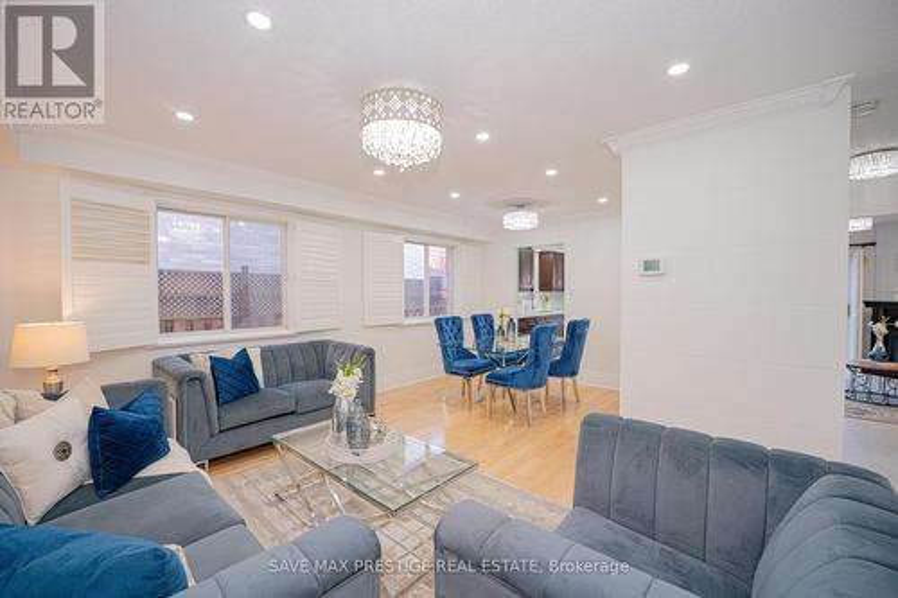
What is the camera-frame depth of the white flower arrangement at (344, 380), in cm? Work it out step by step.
Edges: (346, 360), (346, 400)
Real size parallel to the image plane ~ 24.1 cm
Size in the image = 400 - 360 = 40 px
Focal length ~ 360 px
Depth = focal length * real size / size in the image = 360 * 24.1 / 40 = 216.9 cm
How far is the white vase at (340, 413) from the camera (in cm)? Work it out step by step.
Edges: (345, 397), (336, 434)
Real size parallel to the image plane ~ 22.8 cm
Size in the image = sqrt((345 - 336)**2 + (434 - 397)**2) = 38 px
Depth = focal length * real size / size in the image = 360 * 22.8 / 38 = 216.0 cm
